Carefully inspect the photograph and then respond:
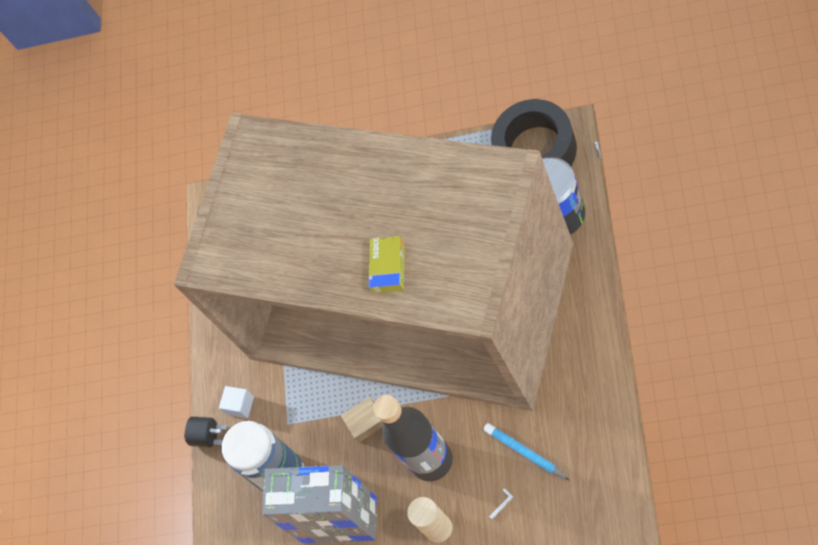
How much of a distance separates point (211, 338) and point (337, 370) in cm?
20.8

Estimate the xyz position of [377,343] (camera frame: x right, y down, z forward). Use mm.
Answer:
(-43, 98, 2021)

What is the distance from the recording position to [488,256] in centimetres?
173.4

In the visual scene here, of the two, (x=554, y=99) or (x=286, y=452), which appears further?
(x=554, y=99)

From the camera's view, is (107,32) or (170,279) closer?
(170,279)

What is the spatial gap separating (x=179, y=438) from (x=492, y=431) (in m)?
1.145

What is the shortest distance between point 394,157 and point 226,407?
45.2 cm

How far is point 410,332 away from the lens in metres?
2.015

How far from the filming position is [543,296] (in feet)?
6.238

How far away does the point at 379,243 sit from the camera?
1754 millimetres

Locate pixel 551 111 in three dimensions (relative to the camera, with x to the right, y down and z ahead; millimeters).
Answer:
(200, -226, 2056)

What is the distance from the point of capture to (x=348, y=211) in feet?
5.925

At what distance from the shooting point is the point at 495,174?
5.823 feet

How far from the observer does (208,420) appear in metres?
2.019

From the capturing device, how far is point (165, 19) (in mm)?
3343

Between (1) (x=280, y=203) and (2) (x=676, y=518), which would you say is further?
(2) (x=676, y=518)

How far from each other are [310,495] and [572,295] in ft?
1.513
